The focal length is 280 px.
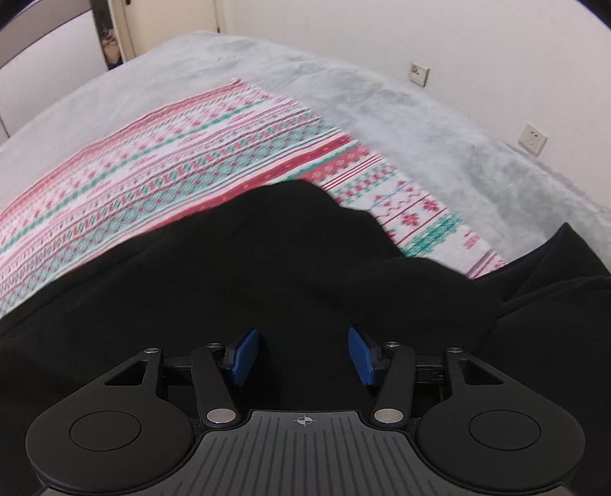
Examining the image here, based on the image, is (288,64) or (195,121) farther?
(288,64)

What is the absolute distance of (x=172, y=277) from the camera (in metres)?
0.195

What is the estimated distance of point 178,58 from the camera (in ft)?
2.003

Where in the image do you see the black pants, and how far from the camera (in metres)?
(286, 267), 0.194 metres

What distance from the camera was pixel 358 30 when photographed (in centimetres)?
95.7

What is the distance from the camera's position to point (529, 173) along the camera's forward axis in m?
0.243

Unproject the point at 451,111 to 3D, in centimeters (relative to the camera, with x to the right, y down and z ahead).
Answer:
(20.0, -21.8, 32.1)

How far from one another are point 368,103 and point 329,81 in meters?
0.099

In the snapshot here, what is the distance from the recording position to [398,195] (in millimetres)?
245

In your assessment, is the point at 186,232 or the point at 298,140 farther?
the point at 298,140

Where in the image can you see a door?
(172, 23)

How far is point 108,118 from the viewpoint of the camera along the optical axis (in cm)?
41.4

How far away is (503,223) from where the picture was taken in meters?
0.224

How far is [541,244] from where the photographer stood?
0.672ft

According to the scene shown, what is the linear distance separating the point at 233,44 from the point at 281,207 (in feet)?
2.372

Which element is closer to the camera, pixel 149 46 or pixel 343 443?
pixel 343 443

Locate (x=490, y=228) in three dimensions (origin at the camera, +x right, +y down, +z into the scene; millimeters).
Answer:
(165, -35, 221)

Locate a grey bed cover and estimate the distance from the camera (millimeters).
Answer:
(420, 126), 304 millimeters

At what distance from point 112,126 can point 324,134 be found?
15.62 inches

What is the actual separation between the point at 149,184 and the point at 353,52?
4.213ft
